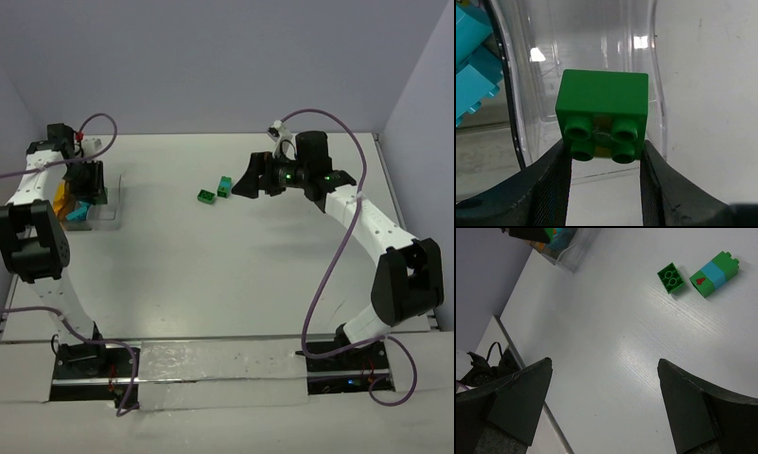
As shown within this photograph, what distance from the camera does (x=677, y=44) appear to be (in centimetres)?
22.3

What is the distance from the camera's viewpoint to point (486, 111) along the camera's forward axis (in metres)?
0.228

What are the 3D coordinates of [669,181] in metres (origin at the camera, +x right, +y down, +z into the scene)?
(0.018, 0.020, 0.094)

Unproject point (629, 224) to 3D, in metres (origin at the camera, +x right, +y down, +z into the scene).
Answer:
(0.022, 0.109, 0.315)

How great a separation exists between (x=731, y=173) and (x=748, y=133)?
0.046 m

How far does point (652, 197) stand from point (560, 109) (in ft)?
0.145

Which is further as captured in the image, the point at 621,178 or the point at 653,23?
the point at 621,178

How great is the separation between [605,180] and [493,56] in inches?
5.58

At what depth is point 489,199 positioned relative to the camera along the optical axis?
3.13 inches

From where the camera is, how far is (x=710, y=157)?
28.3cm

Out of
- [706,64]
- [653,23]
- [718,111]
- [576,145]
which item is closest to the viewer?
[576,145]

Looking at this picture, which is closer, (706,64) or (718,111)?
(706,64)

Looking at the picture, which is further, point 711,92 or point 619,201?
point 619,201

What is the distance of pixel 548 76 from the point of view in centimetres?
22.1

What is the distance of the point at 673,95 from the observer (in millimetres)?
244

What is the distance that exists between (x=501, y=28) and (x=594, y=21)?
0.221 ft

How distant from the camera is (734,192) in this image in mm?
313

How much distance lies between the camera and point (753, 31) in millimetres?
225

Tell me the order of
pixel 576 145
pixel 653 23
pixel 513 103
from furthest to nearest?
pixel 653 23 → pixel 513 103 → pixel 576 145

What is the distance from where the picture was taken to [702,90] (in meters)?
0.246

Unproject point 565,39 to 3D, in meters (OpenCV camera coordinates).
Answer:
(-0.027, -0.048, 0.210)

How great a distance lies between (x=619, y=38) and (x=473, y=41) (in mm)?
91

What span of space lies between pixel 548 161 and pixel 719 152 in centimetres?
20.9
